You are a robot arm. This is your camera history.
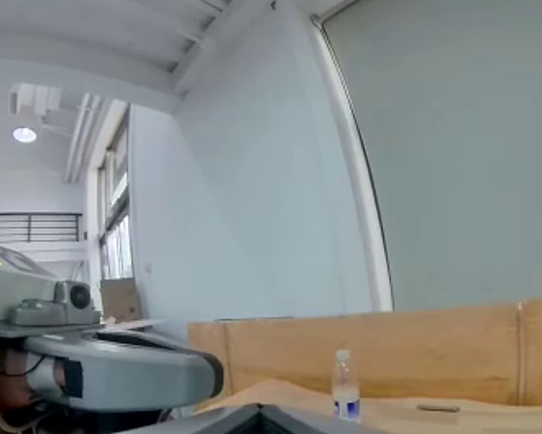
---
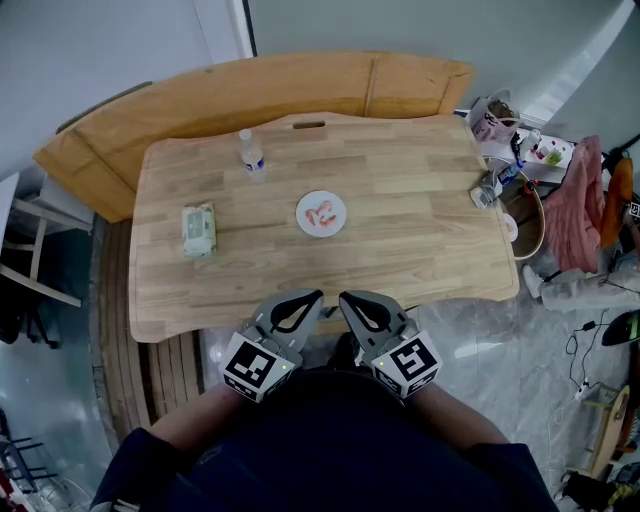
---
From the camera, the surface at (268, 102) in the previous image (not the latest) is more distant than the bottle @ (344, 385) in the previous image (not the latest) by 868 millimetres.
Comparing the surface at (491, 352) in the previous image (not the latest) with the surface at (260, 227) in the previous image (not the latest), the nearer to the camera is the surface at (491, 352) in the previous image (not the latest).
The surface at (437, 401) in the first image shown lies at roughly 505 millimetres from the camera.
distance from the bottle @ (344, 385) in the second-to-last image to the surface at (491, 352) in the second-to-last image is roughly 451 millimetres
